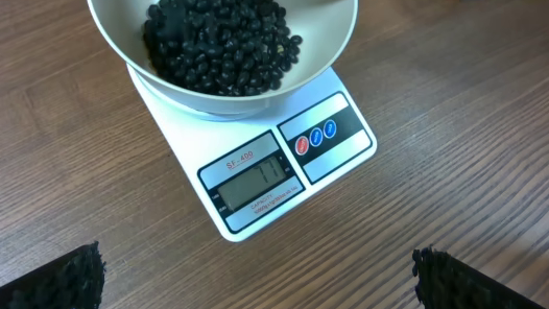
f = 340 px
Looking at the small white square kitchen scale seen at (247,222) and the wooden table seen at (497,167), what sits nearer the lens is the small white square kitchen scale.
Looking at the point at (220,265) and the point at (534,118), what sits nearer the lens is the point at (220,265).
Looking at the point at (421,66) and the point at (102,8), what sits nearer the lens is the point at (102,8).
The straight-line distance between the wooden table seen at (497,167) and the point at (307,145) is 19.6 cm.
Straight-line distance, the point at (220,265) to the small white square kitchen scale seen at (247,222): 4.0 cm.
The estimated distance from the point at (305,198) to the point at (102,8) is 19.1 cm.
